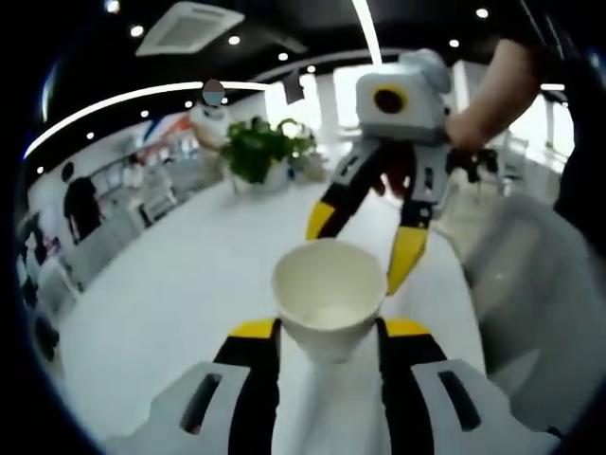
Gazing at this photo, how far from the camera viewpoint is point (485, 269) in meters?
0.242

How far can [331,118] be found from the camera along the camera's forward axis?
455.5 centimetres

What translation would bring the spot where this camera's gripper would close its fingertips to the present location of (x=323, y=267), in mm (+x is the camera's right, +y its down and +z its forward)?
(2, -27, 12)

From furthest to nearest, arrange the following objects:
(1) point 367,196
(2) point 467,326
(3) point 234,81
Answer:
1. (3) point 234,81
2. (1) point 367,196
3. (2) point 467,326

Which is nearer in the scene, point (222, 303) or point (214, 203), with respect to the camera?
point (222, 303)

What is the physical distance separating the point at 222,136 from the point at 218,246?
3.899 feet

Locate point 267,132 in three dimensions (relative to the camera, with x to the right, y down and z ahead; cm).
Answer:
(-20.0, -35.7, 63.0)

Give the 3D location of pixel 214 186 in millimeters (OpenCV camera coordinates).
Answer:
(-687, -294, 1105)

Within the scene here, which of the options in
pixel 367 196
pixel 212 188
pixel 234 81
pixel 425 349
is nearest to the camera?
pixel 425 349

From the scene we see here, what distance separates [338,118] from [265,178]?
4.721 m

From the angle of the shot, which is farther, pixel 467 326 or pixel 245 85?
pixel 245 85

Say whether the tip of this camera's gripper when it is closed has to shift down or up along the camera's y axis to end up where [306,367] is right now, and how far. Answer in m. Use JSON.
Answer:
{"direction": "down", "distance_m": 0.100}

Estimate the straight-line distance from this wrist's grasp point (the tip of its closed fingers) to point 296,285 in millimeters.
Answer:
23

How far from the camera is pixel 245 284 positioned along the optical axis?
0.325 m

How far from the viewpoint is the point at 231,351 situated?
7.1 centimetres

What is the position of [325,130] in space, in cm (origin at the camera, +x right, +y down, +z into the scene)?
(2.9, -266.9, 476.0)

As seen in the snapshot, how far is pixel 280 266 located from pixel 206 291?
284 mm

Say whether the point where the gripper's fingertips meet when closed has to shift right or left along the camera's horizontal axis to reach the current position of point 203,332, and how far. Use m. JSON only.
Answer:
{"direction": "left", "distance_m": 0.181}

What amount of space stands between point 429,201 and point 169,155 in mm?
4977

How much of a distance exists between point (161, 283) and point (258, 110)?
5770mm

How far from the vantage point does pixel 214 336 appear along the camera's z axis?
23.3 cm

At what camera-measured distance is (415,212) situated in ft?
0.449

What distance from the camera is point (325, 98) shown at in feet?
14.198

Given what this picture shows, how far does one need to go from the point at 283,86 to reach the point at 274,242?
2244 millimetres

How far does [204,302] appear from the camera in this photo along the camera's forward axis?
29.1 centimetres

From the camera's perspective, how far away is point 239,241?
46.1 cm

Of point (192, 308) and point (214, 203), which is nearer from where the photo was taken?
point (192, 308)
